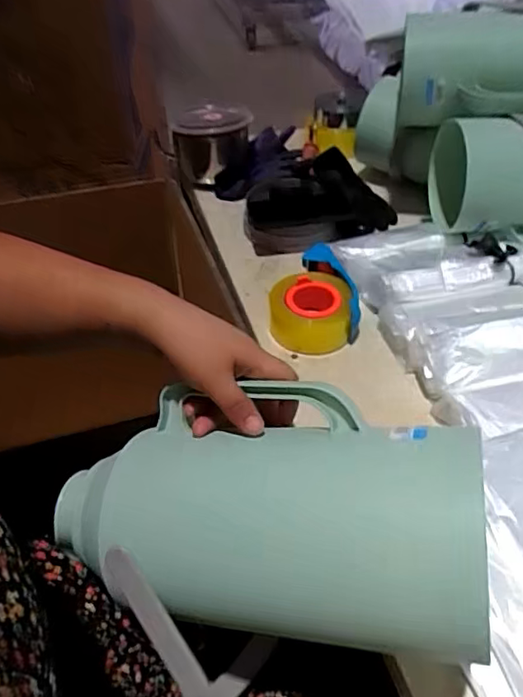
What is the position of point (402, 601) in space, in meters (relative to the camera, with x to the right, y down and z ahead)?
(0.090, 0.161, 0.356)

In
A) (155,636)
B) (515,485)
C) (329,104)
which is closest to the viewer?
(155,636)

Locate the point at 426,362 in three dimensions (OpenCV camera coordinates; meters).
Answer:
(0.195, 0.017, 0.664)

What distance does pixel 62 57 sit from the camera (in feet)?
4.60

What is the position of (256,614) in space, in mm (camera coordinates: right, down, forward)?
(-4, 194, 408)

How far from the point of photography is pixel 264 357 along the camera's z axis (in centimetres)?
43.8

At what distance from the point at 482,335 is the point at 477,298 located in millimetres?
98

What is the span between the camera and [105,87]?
143.6 centimetres

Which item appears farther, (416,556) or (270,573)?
(270,573)

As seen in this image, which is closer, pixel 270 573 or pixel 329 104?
pixel 270 573

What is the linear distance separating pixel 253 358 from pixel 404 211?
0.65 m

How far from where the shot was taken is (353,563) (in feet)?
1.24

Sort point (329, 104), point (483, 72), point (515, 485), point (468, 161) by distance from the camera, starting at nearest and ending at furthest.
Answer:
point (515, 485), point (468, 161), point (483, 72), point (329, 104)

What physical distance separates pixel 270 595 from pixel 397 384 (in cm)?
36.8

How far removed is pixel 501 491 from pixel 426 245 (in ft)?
1.31

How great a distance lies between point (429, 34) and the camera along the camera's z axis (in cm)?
77.8

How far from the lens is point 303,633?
39.3cm

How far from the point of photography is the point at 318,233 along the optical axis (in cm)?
85.5

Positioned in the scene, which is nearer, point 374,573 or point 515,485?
point 374,573

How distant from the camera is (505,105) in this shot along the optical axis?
2.514ft

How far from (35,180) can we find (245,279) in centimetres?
89.3

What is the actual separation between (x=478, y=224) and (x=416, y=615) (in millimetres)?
581

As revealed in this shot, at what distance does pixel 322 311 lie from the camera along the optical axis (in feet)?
2.32
